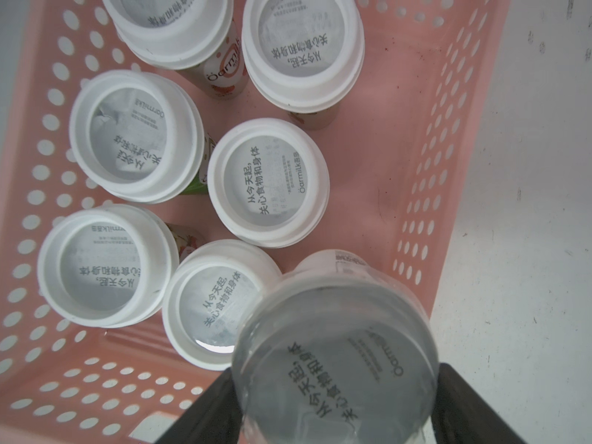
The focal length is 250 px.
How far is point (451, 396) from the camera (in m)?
0.074
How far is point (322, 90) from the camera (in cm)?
14.9
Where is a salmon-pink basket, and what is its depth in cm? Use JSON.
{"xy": [59, 381], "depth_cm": 18.2}
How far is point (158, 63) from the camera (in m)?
0.152
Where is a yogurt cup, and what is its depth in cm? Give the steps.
Pixel: (269, 176)
Opposite edges: (208, 183), (329, 183)
Span in pixels = 329 − 208 = 121 px
Real span ≈ 7.2 cm
Distance = focal length × real span / span in pixels = 250 × 7.2 / 121 = 14.9 cm
